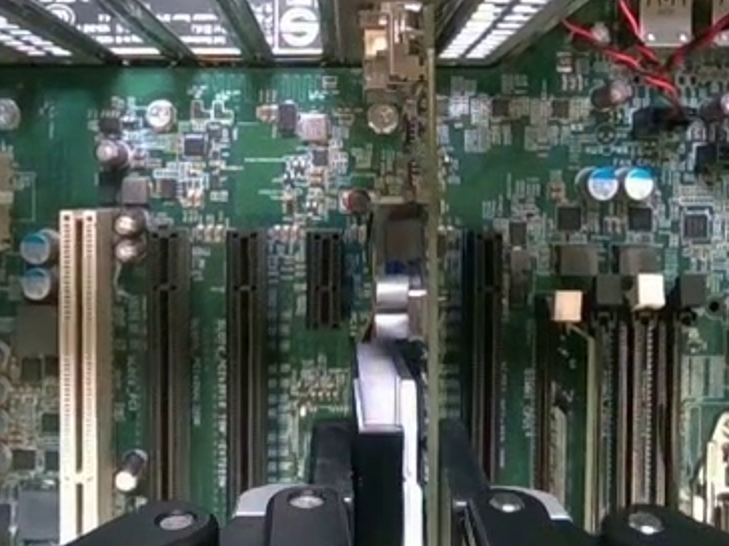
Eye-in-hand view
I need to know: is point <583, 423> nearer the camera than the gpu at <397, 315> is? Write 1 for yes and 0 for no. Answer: 0
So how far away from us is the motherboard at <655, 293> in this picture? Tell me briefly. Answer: Along the camera's viewing axis, the motherboard at <655, 293> is 0.193 m out.
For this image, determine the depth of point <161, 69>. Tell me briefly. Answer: The z-distance from the camera to point <161, 69> is 0.201 m.
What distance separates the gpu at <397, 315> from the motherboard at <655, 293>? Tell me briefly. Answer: As the crow flies, the gpu at <397, 315> to the motherboard at <655, 293> is 0.070 m.
